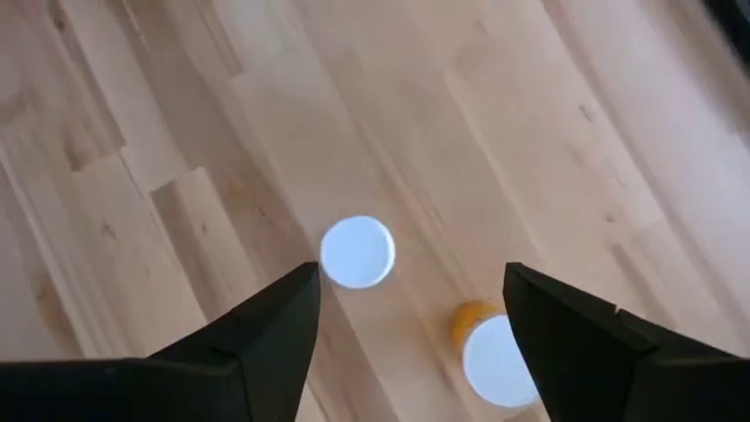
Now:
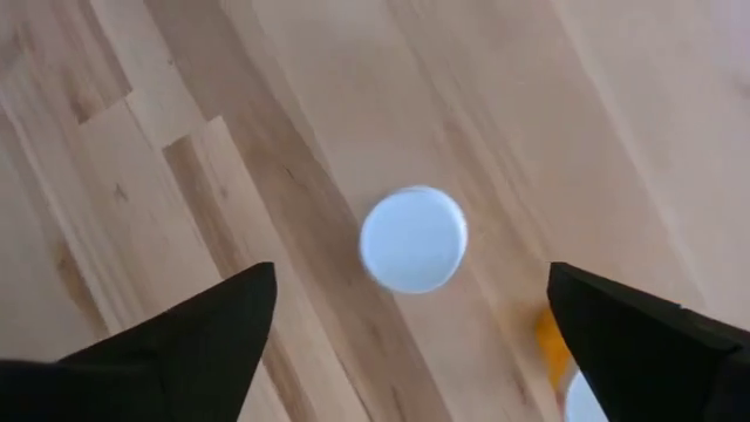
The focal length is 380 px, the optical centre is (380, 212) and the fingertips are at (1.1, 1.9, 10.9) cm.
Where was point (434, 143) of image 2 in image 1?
[369, 184]
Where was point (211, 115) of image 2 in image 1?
[194, 166]
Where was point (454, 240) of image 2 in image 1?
[384, 248]
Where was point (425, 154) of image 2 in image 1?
[364, 193]
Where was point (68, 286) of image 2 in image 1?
[46, 316]
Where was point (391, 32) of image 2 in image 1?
[335, 98]
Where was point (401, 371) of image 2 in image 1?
[346, 365]
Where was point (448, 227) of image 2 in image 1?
[381, 243]
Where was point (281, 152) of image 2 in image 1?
[252, 195]
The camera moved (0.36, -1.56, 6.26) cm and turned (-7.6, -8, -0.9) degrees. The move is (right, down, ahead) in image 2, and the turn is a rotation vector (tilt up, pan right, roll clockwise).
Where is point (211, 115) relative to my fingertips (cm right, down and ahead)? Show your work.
Match in image 1: (194, 166)
Lens distortion: small
With the camera's turn undone = (194, 166) rotated by (7.6, 8, 0.9) degrees = (253, 115)
Parallax in x = 253 - 211 = 42 px
Pixels from centre = 253 - 380 = -127 px
Depth = (focal length × move right - pixels from centre × move ahead) / parallax = (380 × 0.36 - (-127) × 6.26) / 42 = (136.8 - (-795.02)) / 42 = 931.82 / 42 = 22.2 cm
Right of the camera = (x - centre x) × depth / focal length = (211 - 380) × 22.2 / 380 = -9.9 cm
Down from the camera = (y - centre y) × depth / focal length = (115 - 212) × 22.2 / 380 = -5.7 cm
From the fingertips = (right, down, depth) - fingertips = (-9.9, -5.7, 22.2) - (1.1, 1.9, 10.9) = (-11.0, -7.6, 11.3) cm
If I closed now, would that point be between the fingertips? no
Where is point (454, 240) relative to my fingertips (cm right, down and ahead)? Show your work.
Match in image 1: (384, 248)
Lens distortion: small
With the camera's turn undone = (384, 248) rotated by (7.6, 8, 0.9) degrees = (437, 198)
Parallax in y = 198 - 240 = -42 px
Pixels from centre = 198 - 212 = -14 px
Depth = (focal length × move down - pixels from centre × move ahead) / parallax = (380 × (-1.56) - (-14) × 6.26) / (-42) = (-592.8 - (-87.64)) / (-42) = -505.16 / (-42) = 12.0 cm
Right of the camera = (x - centre x) × depth / focal length = (454 - 380) × 12.0 / 380 = 2.3 cm
Down from the camera = (y - centre y) × depth / focal length = (240 - 212) × 12.0 / 380 = 0.9 cm
From the fingertips = (right, down, depth) - fingertips = (2.3, 0.9, 12.0) - (1.1, 1.9, 10.9) = (1.2, -1.0, 1.1) cm
If I closed now, would that point be between the fingertips? maybe
